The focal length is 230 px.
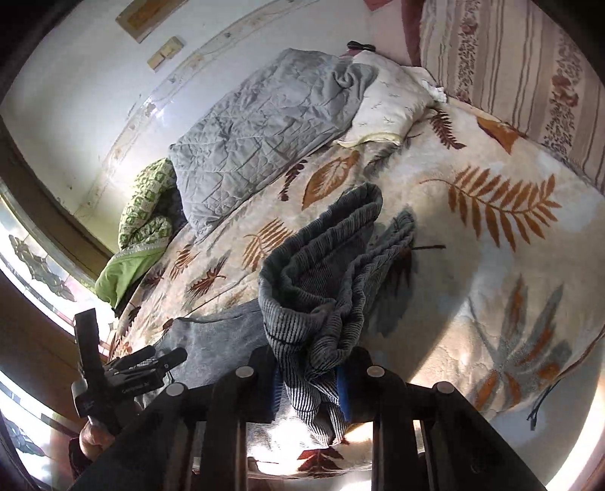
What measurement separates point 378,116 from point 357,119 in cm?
7.0

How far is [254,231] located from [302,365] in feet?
1.31

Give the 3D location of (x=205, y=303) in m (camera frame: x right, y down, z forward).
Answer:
(-0.188, 0.068, 0.397)

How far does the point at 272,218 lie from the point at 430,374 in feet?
1.31

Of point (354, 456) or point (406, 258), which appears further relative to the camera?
point (406, 258)

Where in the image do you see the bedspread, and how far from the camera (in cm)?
(492,264), 16.6 cm

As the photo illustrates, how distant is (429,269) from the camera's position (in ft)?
0.67

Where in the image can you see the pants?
(321,272)

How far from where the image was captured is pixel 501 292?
0.489ft

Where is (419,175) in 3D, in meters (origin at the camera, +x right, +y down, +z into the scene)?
(0.157, -0.128, 0.280)

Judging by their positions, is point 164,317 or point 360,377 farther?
point 164,317

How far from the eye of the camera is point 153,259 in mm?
699

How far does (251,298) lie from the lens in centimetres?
33.1

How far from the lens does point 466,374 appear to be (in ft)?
0.44

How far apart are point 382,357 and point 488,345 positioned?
0.09 metres

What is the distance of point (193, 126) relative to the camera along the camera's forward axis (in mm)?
589

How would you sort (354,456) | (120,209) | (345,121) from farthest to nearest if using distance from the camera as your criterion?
(120,209), (345,121), (354,456)

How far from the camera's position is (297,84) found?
42.5 centimetres

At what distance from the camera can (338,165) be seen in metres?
0.45
